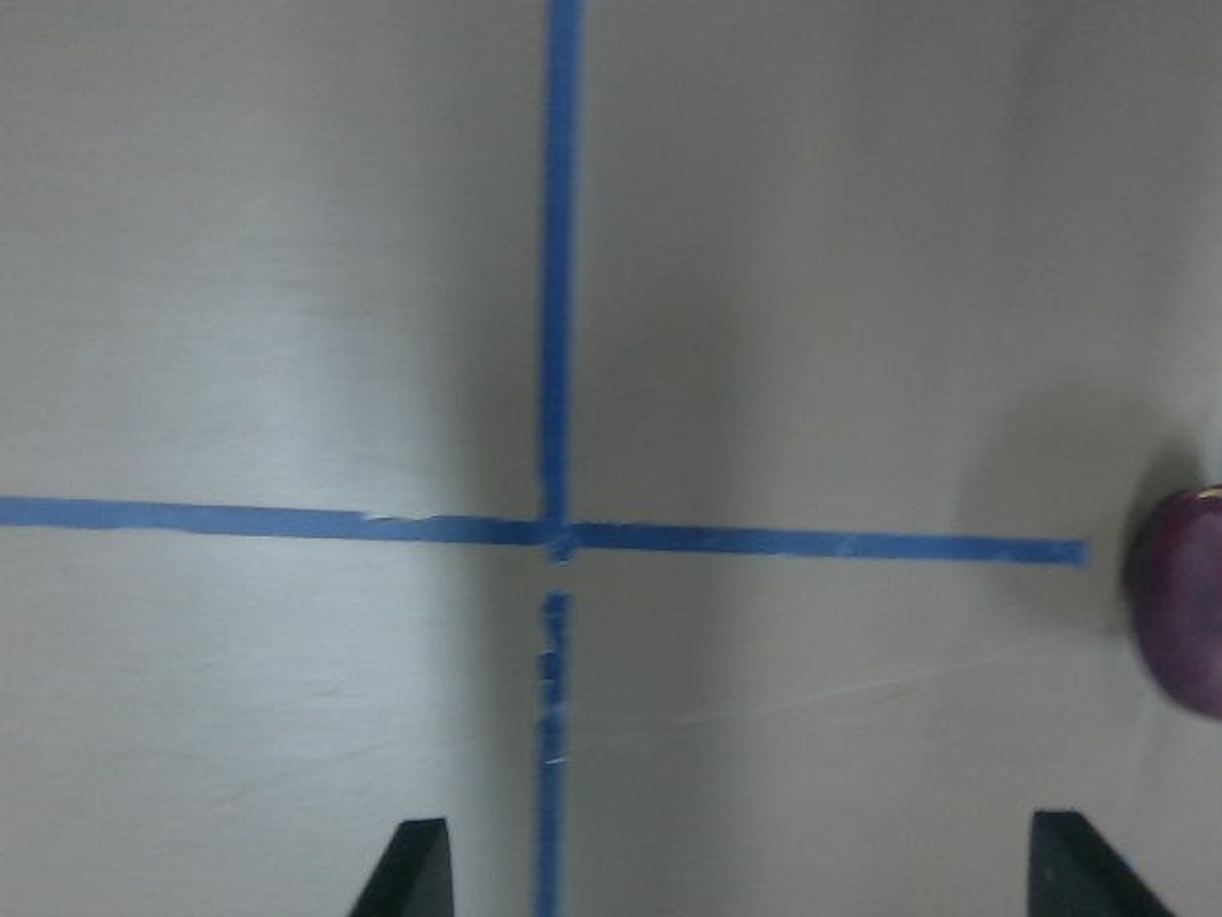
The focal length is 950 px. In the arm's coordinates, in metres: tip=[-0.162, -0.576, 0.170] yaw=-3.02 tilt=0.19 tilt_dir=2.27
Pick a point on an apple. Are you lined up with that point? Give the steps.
Apple: at (1216, 578)
Going straight down, the gripper lands at: (644, 524)
Error right in the picture: about 0.182 m
Error up in the picture: about -0.014 m
Picture right, in the arm's axes = (cos(yaw), sin(yaw)) = (cos(-3.02), sin(-3.02)) = (-0.993, -0.121)
Picture up, in the arm's axes = (-sin(yaw), cos(yaw)) = (0.121, -0.993)
Move = error right * picture right + error up * picture up = 0.182 * (-0.993, -0.121) + (-0.014) * (0.121, -0.993) = (-0.182, -0.008) m
New position = tip + move = (-0.162, -0.576) + (-0.182, -0.008) = (-0.344, -0.584) m
Distance to move = sqrt((-0.182)^2 + (-0.008)^2) = 0.182 m
Lined up (within 0.02 m)? 0.182 >= 0.02, so no
